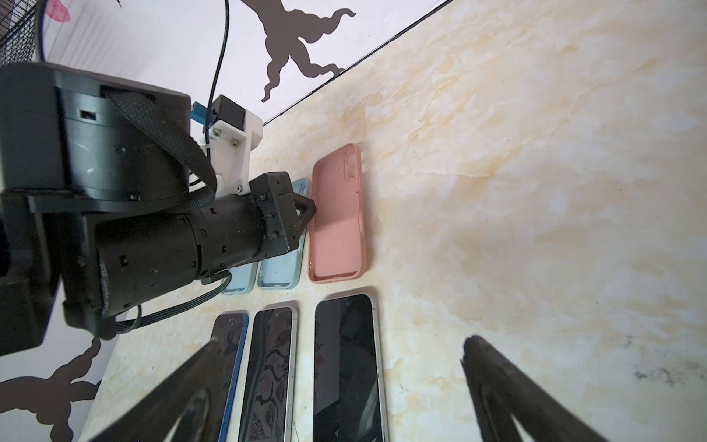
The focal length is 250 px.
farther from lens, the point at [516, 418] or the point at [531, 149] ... The point at [531, 149]
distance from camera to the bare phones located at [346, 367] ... 22 centimetres
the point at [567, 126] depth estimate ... 20 centimetres
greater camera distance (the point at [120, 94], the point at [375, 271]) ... The point at [375, 271]
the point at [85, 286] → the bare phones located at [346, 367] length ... 19 centimetres
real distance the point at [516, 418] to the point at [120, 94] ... 18 centimetres
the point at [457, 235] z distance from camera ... 22 centimetres
